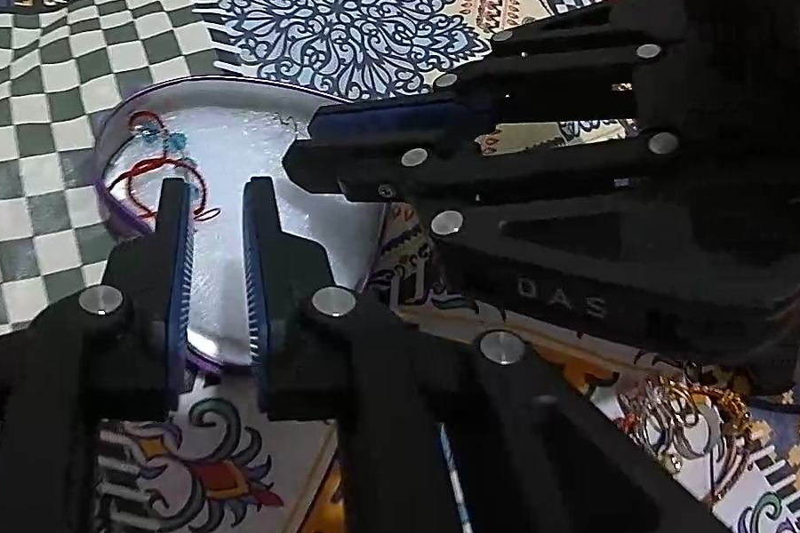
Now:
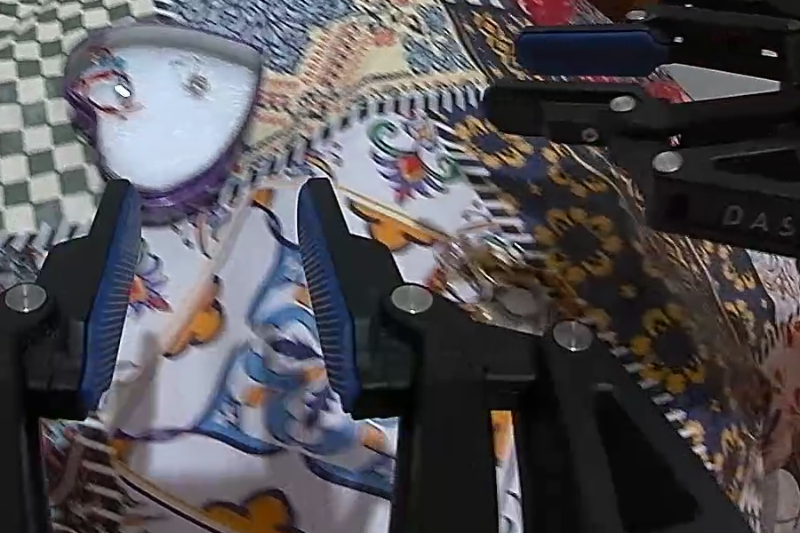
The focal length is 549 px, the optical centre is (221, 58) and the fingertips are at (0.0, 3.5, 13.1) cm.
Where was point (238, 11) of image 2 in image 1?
[327, 44]
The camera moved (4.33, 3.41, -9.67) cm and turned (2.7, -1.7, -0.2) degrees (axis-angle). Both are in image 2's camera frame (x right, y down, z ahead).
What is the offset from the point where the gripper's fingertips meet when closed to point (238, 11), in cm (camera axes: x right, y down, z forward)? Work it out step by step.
Same point in image 1: (327, 44)
Lens distortion: small
Without the rotation = (327, 44) rotated by (-2.7, 1.7, 0.2) degrees = (344, 70)
Shift in x = 344 − 238 = 106 px
Pixels from centre = 344 − 221 = 123 px
Depth = (focal length × move right − pixels from centre × move ahead) / shift = (549 × 4.33 − 123 × (-9.67)) / 106 = (2377.17 − (-1189.41)) / 106 = 3566.58 / 106 = 33.6 cm
Right of the camera = (x − centre x) × depth / focal length = (238 − 221) × 33.6 / 549 = 1.0 cm
Down from the camera = (y − centre y) × depth / focal length = (11 − 58) × 33.6 / 549 = -2.9 cm
From the fingertips = (right, down, depth) − fingertips = (1.0, -2.9, 33.6) − (0.0, 3.5, 13.1) = (1.0, -6.4, 20.5) cm
Between the fingers? no
